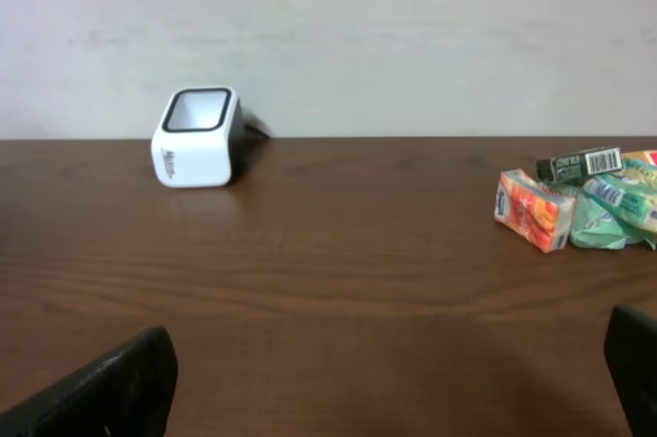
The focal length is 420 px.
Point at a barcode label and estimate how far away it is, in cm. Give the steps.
Position in the image: (604, 160)
Edge pixels: (586, 164), (621, 158)
Size in pixels = √((621 − 586)² + (164 − 158)²) = 36 px
True size ≈ 3.3 cm
Distance = focal length × true size ÷ size in pixels = 420 × 3.3 ÷ 36 = 38.5 cm
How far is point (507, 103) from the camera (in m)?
0.586
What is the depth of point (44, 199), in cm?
48.5
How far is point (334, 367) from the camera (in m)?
0.284
